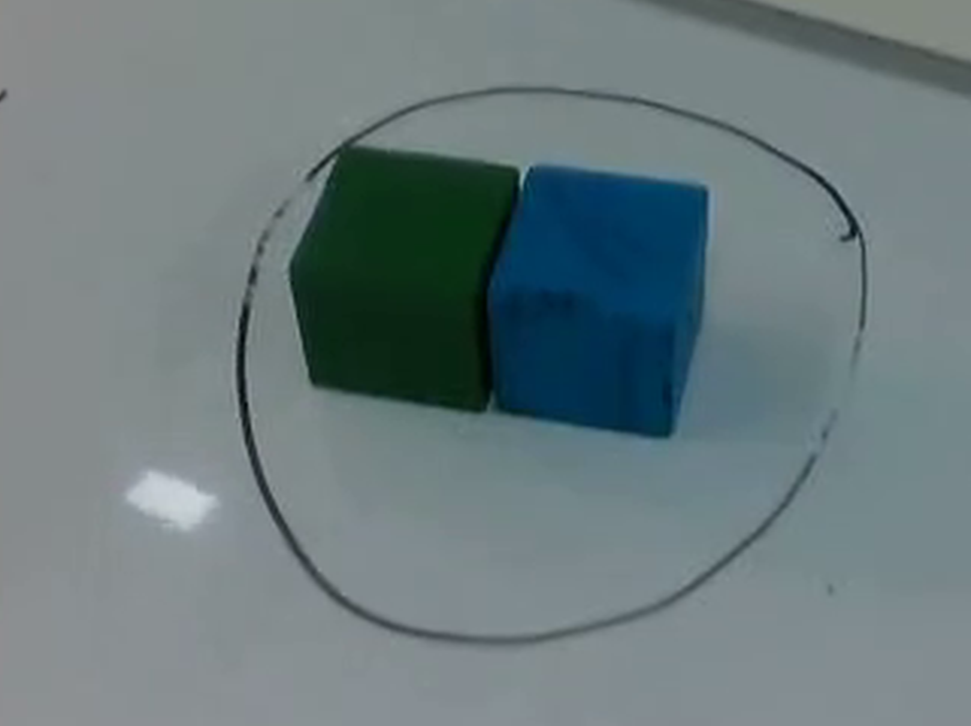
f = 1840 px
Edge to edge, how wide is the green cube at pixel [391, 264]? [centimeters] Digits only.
5.0
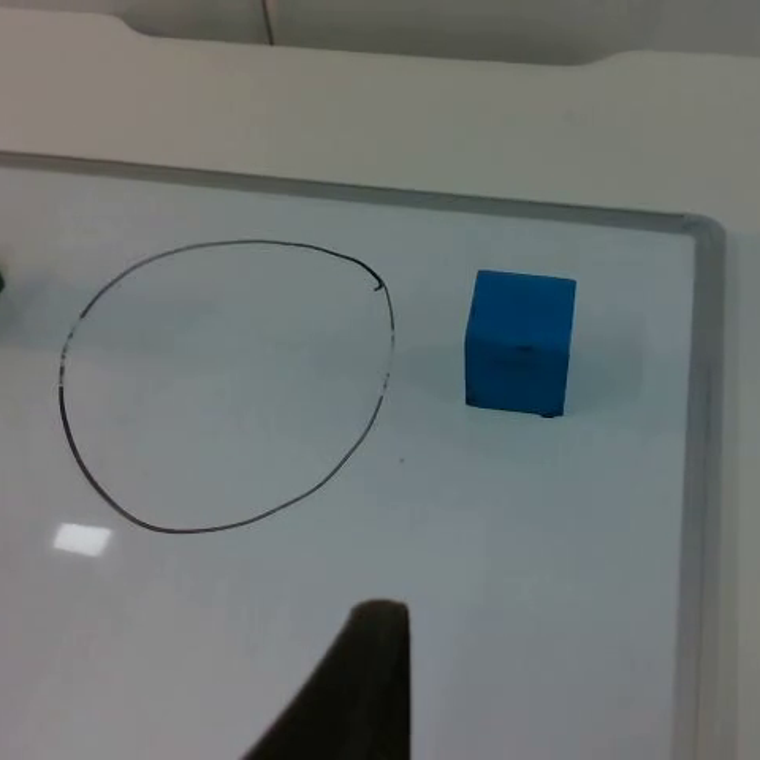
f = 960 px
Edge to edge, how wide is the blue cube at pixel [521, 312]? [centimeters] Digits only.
4.8
